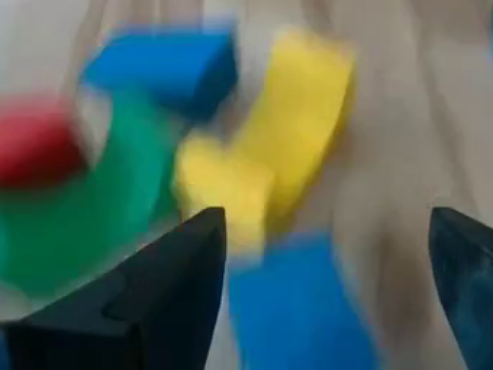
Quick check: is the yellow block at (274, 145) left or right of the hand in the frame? Left.
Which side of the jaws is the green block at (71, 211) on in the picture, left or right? Left.
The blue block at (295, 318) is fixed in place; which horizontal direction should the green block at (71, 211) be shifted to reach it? Right.
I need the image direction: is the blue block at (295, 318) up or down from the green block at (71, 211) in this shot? Down.
